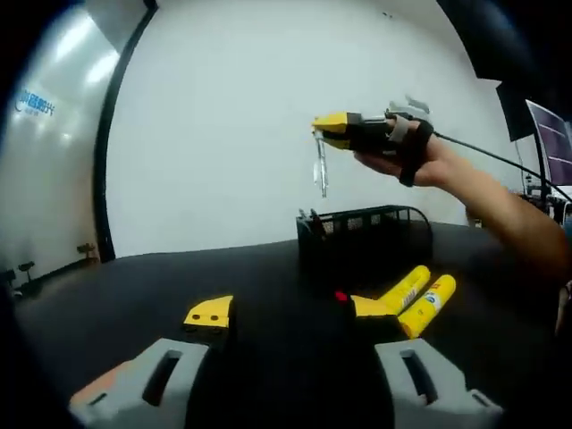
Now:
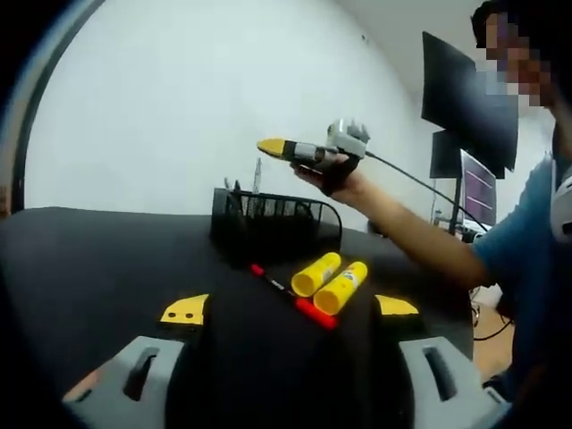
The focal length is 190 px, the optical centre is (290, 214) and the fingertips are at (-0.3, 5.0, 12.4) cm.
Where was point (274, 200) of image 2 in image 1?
[359, 218]
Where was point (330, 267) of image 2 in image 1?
[415, 287]
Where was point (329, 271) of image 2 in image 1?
[413, 291]
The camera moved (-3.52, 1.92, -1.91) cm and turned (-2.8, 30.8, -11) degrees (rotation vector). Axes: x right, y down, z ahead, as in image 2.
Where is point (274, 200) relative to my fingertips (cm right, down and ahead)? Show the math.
Match in image 1: (359, 218)
Lens distortion: small
With the camera's turn undone = (359, 218) rotated by (2.8, -30.8, 11) degrees = (253, 211)
Parallax in x = 253 - 274 = -21 px
Pixels from centre = 253 - 290 = -37 px
Depth = (focal length * move right - pixels from centre * move ahead) / parallax = (190 * (-3.52) - (-37) * (-1.91)) / (-21) = (-668.8 - 70.67) / (-21) = -739.47 / (-21) = 35.2 cm
Right of the camera ≈ -2.8 cm
Down from the camera ≈ -2.6 cm
From the fingertips = (right, down, depth) - fingertips = (-2.8, -2.6, 35.2) - (-0.3, 5.0, 12.4) = (-2.5, -7.6, 22.8) cm
Would the fingertips close on that exact spot? no
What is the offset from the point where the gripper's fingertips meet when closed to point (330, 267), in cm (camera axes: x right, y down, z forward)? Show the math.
Match in image 1: (415, 287)
Lens distortion: too large to triangulate
Depth ≈ 23.7 cm
Right of the camera ≈ 5.2 cm
Down from the camera ≈ 6.9 cm
From the fingertips = (right, down, depth) - fingertips = (5.2, 6.9, 23.7) - (-0.3, 5.0, 12.4) = (5.5, 1.9, 11.3) cm
Would the fingertips close on that exact spot? no
